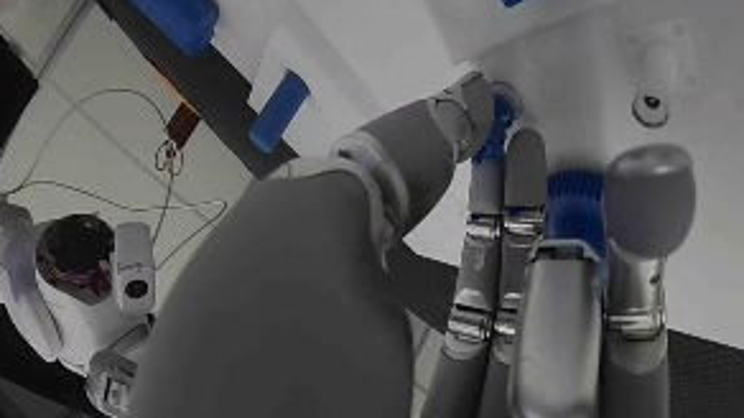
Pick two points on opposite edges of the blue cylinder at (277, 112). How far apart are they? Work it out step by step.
Real span ≈ 3.5 cm
Edges: (258, 144), (299, 80)
Span in pixels = sqrt((299 - 258)^2 + (144 - 80)^2) = 76 px
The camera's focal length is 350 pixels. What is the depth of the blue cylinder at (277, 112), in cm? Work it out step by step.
Depth = focal length * real span / span in pixels = 350 * 3.5 / 76 = 16.1 cm
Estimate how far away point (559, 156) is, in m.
0.125
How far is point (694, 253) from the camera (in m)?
0.111
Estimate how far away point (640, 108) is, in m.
0.070
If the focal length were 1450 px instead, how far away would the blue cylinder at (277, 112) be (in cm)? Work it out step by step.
Depth = focal length * real span / span in pixels = 1450 * 3.5 / 76 = 66.8 cm
